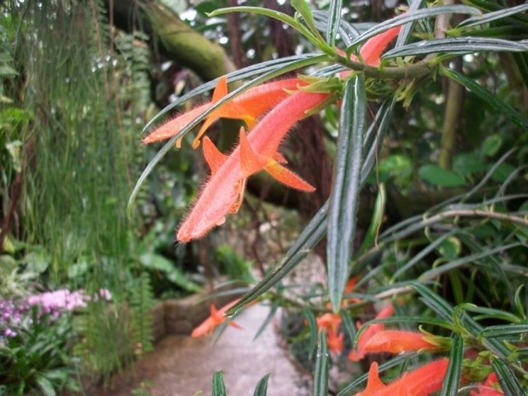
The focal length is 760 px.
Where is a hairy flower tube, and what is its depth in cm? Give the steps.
Location: (247, 164)
Edges: (178, 239), (314, 93)
Apparent size = √((314 − 178)² + (239 − 93)²) = 200 px
Real size ≈ 7.1 cm
Distance from the camera = focal length × real size / apparent size = 760 × 7.1 / 200 = 27.0 cm
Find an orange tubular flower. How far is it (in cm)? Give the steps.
Location: (229, 108)
Edges: (143, 139), (303, 81)
Apparent size = √((303 − 143)² + (139 − 81)²) = 170 px
Real size ≈ 6.5 cm
Distance from the camera = focal length × real size / apparent size = 760 × 6.5 / 170 = 29.1 cm
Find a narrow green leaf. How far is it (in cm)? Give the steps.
Location: (346, 188)
Edges: (335, 311), (358, 75)
Apparent size = √((358 − 335)² + (311 − 75)²) = 237 px
Real size ≈ 7.5 cm
Distance from the camera = focal length × real size / apparent size = 760 × 7.5 / 237 = 24.1 cm
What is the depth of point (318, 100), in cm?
28.3
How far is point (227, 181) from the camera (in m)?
0.264
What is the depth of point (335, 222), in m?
0.232
